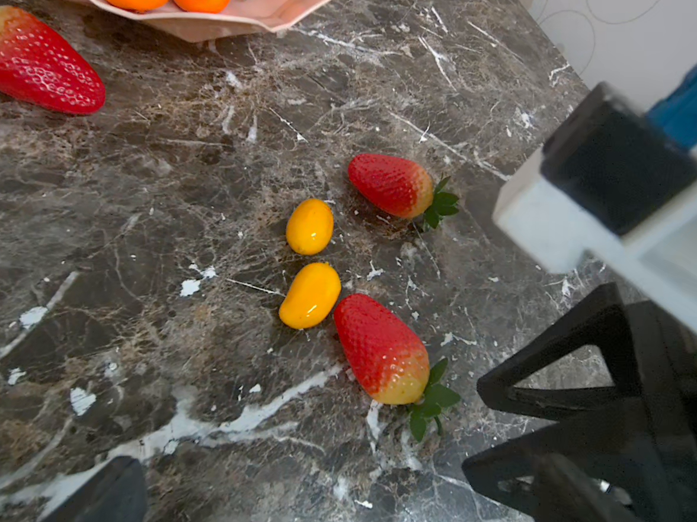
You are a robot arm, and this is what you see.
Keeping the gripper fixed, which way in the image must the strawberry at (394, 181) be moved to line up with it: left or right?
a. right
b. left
b.
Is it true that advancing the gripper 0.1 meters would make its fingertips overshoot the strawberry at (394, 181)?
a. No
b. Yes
a.
